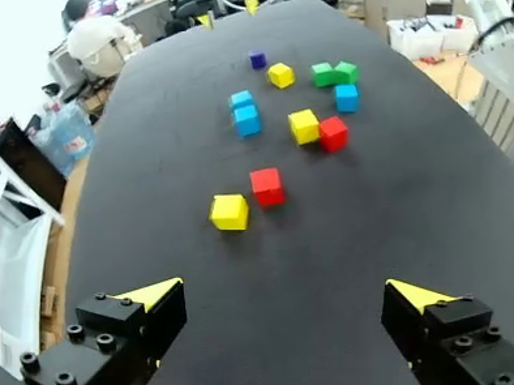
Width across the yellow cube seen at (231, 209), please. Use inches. I'd say 1.6 inches.
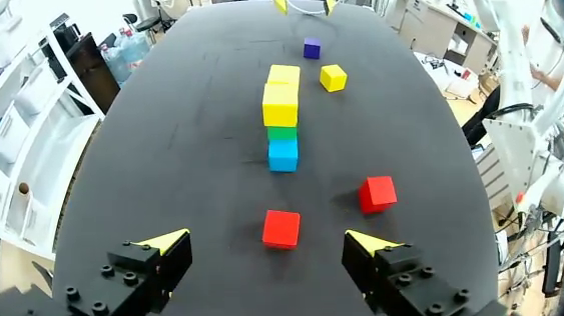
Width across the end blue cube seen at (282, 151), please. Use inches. I'd say 1.2 inches.
